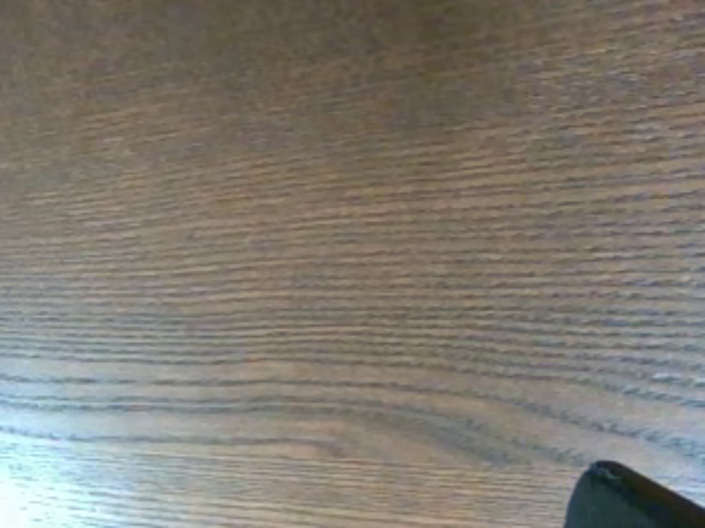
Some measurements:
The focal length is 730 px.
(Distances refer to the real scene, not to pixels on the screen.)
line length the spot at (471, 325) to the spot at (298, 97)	2.9 inches.
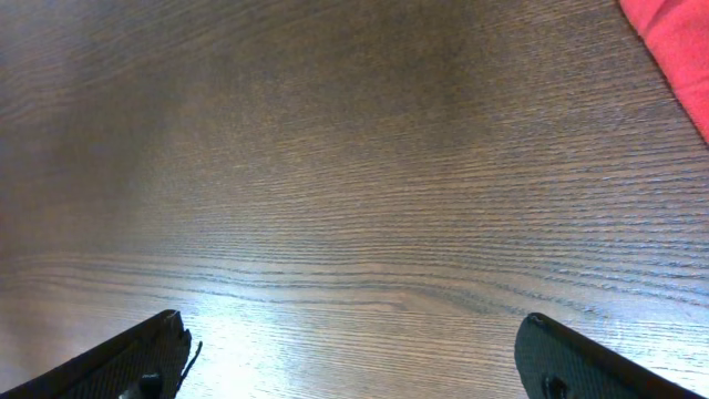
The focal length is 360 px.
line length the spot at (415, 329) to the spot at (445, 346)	0.7 inches.
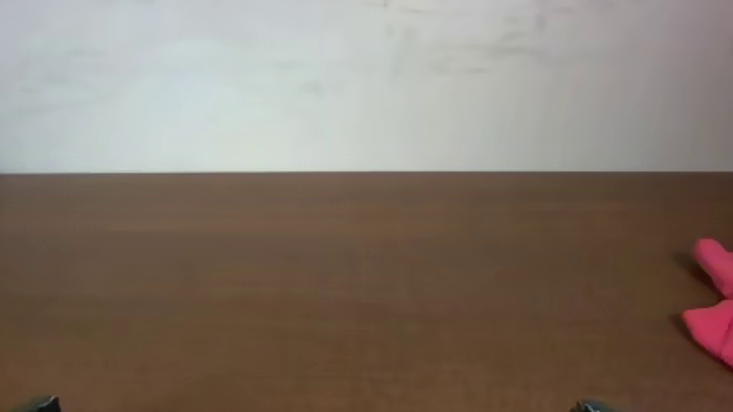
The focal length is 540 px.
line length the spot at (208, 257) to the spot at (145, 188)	7.3 inches.
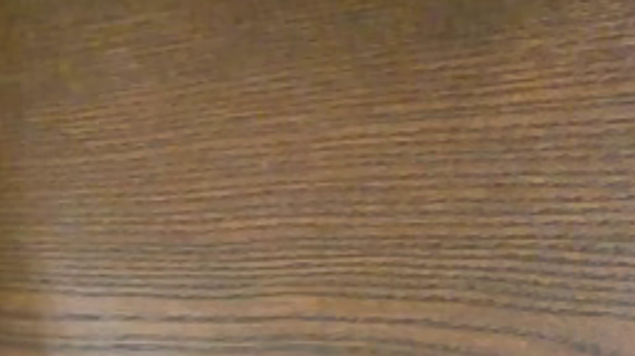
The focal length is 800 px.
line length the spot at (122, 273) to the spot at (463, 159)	4.0 inches.
